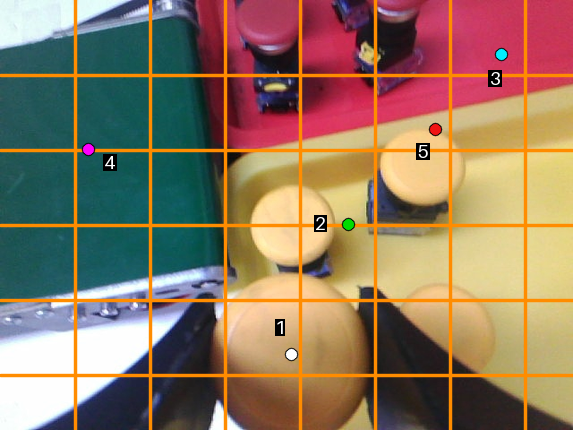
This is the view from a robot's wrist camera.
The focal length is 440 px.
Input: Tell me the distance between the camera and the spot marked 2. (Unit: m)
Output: around 0.277m
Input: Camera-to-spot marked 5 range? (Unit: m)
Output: around 0.265m
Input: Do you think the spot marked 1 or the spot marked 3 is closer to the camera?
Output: the spot marked 1
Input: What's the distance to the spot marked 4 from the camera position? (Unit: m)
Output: around 0.230m
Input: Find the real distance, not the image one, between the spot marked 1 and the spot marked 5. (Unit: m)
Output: around 0.207m
